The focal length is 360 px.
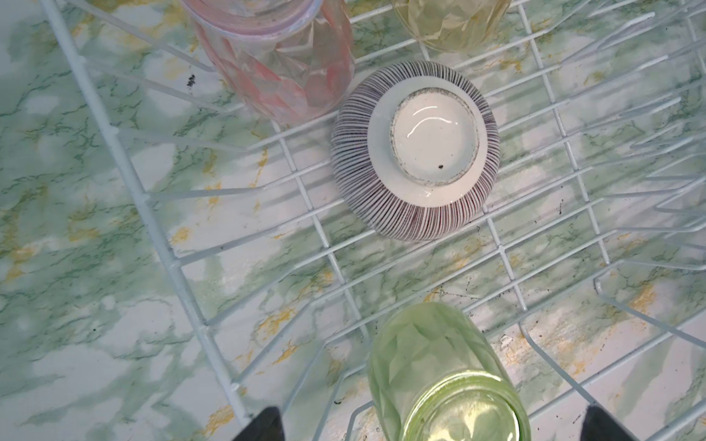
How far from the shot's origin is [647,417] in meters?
0.277

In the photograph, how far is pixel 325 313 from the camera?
0.274m

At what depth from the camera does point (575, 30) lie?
272 mm

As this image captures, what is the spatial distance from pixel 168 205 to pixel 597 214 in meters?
0.325

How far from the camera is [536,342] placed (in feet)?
0.906

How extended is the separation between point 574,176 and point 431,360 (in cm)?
17.8

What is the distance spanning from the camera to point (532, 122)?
27.3 cm

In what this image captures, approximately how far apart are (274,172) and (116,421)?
0.593 feet

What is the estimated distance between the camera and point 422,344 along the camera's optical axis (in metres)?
0.194

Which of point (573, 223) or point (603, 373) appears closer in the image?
point (603, 373)

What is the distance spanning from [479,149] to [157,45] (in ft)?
0.727

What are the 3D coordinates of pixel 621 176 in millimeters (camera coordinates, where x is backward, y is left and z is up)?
(-273, -231, 36)

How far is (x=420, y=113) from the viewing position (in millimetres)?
188

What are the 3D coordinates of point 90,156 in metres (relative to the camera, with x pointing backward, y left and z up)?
(-0.273, 0.161, 0.039)

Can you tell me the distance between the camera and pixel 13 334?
10.80 inches

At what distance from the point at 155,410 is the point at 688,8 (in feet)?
1.703

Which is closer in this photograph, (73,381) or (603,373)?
(603,373)

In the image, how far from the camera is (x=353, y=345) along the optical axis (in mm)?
275

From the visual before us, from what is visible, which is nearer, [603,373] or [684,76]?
[603,373]

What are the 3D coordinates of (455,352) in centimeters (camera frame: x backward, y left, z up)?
(-18.0, -5.4, -6.3)

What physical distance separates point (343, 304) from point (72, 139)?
19.8 centimetres
